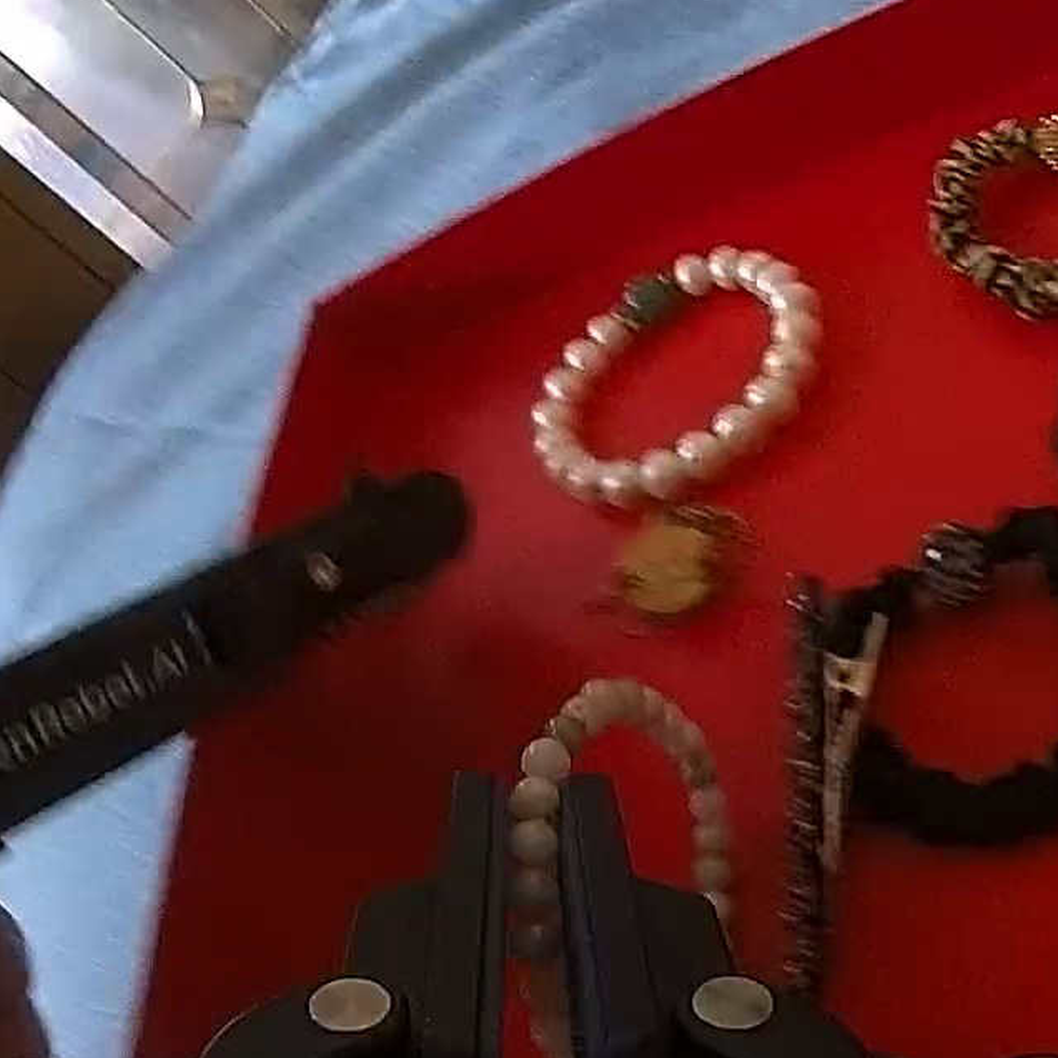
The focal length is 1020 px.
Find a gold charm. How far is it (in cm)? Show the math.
Location: (674, 563)
Opposite edges: (629, 608), (727, 511)
Size in pixels = sqrt((727 - 629)**2 + (608 - 511)**2) = 138 px
Actual size ~ 2.7 cm
Distance = focal length * actual size / size in pixels = 1020 * 2.7 / 138 = 20.0 cm
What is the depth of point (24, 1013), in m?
0.133
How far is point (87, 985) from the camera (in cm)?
24.2
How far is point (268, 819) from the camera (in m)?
0.204
